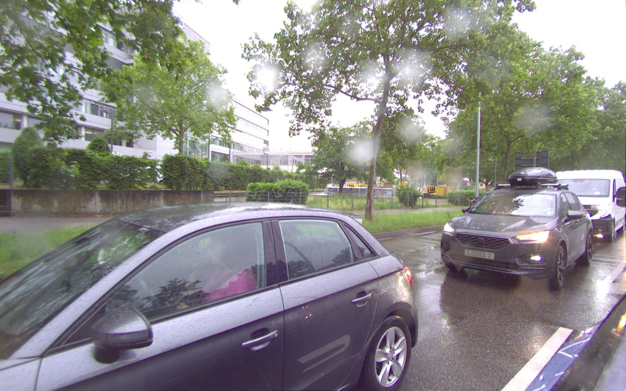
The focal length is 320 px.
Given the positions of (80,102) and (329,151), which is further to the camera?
(329,151)

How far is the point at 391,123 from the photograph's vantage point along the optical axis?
55.0 feet

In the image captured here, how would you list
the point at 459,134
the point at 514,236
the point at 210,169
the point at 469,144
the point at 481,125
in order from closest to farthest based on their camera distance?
the point at 514,236 → the point at 210,169 → the point at 481,125 → the point at 459,134 → the point at 469,144

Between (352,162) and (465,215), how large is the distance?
2656 cm

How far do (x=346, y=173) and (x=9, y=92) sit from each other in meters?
28.4

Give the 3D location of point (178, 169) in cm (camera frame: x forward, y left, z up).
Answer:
(1762, 708, 118)

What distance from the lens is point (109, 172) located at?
15.4 metres

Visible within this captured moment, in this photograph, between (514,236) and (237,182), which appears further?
(237,182)

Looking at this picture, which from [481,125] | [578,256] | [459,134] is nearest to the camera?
[578,256]

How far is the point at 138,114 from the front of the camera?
2750cm

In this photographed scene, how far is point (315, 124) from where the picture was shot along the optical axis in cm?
1481

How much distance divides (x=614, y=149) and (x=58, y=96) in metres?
51.4

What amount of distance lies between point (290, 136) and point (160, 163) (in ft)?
25.3

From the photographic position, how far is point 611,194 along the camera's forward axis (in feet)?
35.2

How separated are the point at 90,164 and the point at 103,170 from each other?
0.62 meters

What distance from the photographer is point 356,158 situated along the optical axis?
32702mm

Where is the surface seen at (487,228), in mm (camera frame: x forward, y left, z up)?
(5300, -2932, -578)

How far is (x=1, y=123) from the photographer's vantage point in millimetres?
37414

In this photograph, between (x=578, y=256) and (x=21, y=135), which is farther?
(x=21, y=135)

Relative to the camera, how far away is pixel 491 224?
5425 mm

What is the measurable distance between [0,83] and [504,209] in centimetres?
1099

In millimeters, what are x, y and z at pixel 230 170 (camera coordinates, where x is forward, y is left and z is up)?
(23206, 5631, 1440)

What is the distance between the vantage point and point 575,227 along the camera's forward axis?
19.1 ft
